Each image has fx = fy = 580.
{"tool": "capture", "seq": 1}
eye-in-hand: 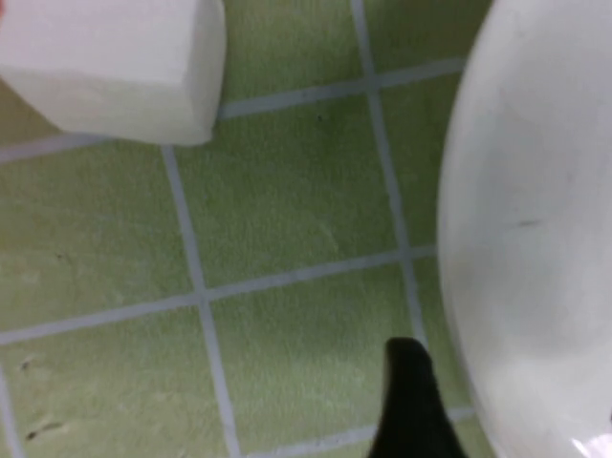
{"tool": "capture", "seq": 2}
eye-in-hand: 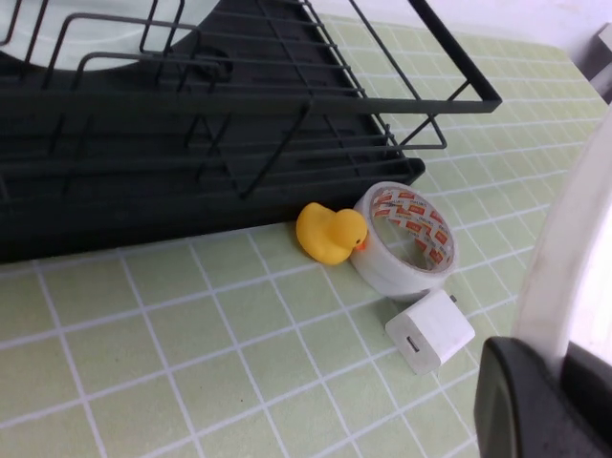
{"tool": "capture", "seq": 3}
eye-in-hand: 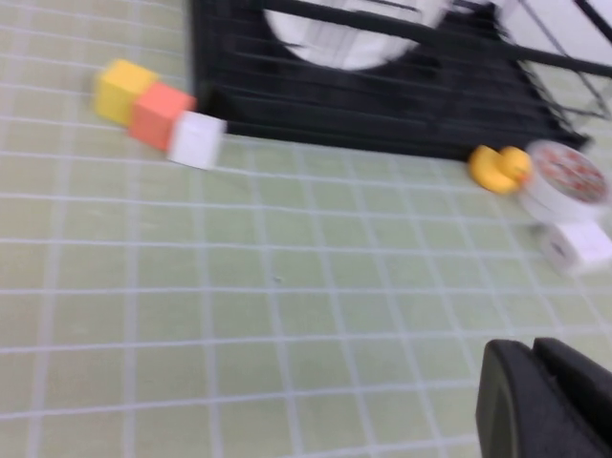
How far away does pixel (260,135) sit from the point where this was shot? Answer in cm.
52.3 centimeters from the camera.
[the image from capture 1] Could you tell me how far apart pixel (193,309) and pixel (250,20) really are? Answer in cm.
Looks like 6.8 centimeters.
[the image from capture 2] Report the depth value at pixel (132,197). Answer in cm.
Roughly 37.5 centimeters.
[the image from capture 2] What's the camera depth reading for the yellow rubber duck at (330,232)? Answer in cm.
The depth is 42.7 centimeters.
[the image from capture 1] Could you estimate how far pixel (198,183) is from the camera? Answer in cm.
About 13.5 centimeters from the camera.
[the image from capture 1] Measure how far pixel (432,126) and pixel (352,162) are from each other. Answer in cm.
Around 2.1 centimeters.
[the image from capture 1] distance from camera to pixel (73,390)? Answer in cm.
It's roughly 13.7 centimeters from the lens.
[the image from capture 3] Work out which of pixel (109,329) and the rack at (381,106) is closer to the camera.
Pixel (109,329), I think.
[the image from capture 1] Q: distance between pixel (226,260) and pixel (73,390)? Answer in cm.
Somewhere around 4.7 centimeters.
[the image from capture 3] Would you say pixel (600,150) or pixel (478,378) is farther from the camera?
Pixel (600,150) is more distant.
